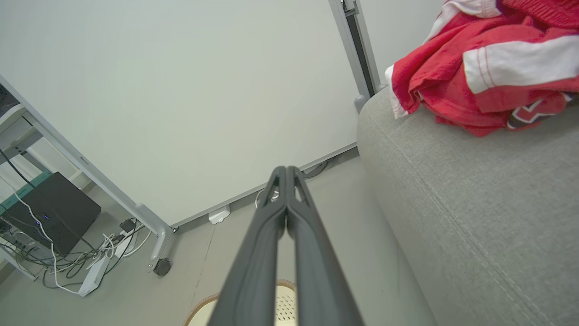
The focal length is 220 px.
Relative to the camera, the seat located at column 474, row 203 sits at a depth of 20 cm.
Measured from the camera, point column 127, row 250 is 114 cm away.
When point column 442, row 37 and point column 52, row 104 are compared by distance to the camera, the closer is point column 442, row 37.
Between point column 379, row 145 and point column 99, row 196, the object deeper in the scene is point column 99, row 196.
From where the picture was taken, point column 107, row 276 is about 105 cm away.
The distance from the camera to point column 154, row 117 is 72 cm.
